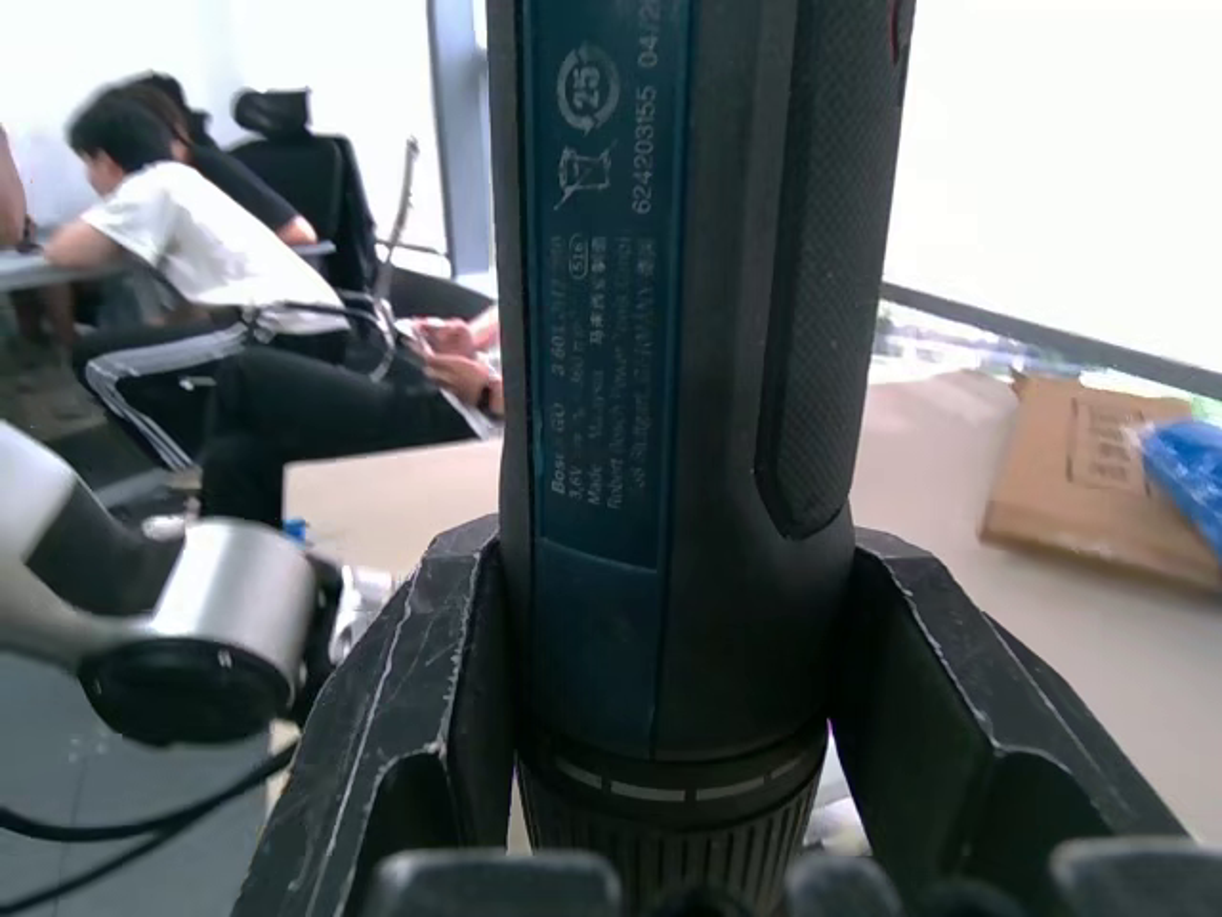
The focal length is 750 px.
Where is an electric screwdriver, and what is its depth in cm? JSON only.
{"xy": [694, 153], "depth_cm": 5.6}
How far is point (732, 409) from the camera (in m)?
0.061
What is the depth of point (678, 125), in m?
0.056
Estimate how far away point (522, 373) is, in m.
0.066
